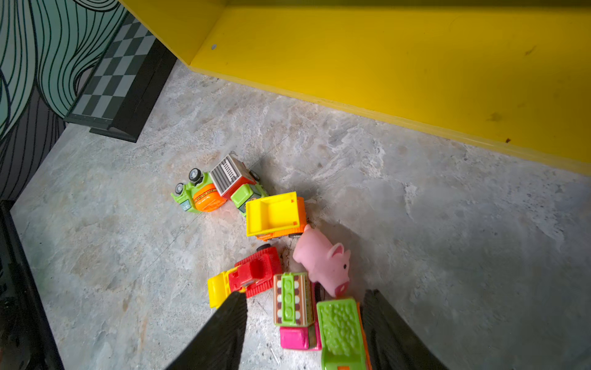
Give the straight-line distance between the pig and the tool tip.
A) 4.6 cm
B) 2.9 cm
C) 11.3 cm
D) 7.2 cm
A
